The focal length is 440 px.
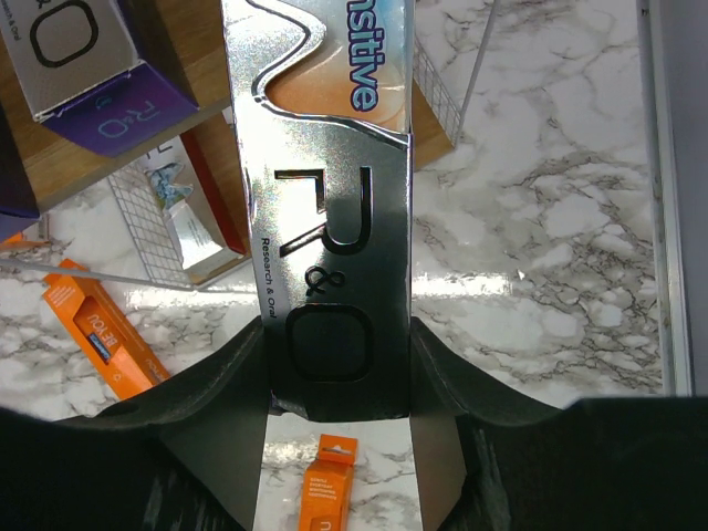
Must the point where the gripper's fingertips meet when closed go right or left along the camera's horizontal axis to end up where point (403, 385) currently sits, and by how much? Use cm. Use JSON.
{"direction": "right", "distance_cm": 1.9}

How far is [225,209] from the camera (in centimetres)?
42.6

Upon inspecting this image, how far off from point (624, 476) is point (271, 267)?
9.9cm

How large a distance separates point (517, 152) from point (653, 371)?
238 mm

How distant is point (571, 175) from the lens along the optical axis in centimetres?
41.6

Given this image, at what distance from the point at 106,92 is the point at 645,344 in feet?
1.471

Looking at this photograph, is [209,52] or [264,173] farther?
[209,52]

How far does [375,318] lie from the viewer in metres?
0.121

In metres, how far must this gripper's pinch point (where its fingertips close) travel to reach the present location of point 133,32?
0.129

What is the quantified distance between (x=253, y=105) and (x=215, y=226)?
0.305m

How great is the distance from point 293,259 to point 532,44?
43.1 cm

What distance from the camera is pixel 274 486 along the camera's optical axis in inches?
16.51

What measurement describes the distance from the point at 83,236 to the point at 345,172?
461 mm

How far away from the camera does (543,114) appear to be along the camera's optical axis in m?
0.424

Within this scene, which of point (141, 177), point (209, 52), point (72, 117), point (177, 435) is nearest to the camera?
point (177, 435)

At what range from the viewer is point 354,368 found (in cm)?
12.6

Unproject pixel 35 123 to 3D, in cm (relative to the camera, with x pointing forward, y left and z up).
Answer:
(20.1, 15.1, 6.8)

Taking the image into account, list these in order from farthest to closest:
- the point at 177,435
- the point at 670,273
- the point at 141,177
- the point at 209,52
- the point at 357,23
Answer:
the point at 141,177, the point at 670,273, the point at 209,52, the point at 357,23, the point at 177,435

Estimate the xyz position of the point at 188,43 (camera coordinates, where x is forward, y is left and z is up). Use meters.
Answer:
(0.195, 0.076, 0.101)

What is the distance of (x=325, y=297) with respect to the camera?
12.1cm

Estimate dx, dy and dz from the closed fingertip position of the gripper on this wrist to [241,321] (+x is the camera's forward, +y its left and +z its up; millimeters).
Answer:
(289, 110, -34)

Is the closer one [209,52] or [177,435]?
[177,435]

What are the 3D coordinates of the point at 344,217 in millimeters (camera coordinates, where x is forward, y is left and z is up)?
(113, 3, 13)

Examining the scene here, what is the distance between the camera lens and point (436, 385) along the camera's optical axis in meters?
0.087

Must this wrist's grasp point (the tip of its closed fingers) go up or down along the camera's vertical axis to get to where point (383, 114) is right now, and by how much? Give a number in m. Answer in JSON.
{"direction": "up", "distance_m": 0.057}

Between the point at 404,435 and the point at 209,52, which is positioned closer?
the point at 209,52

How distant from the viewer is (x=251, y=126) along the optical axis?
0.108 m
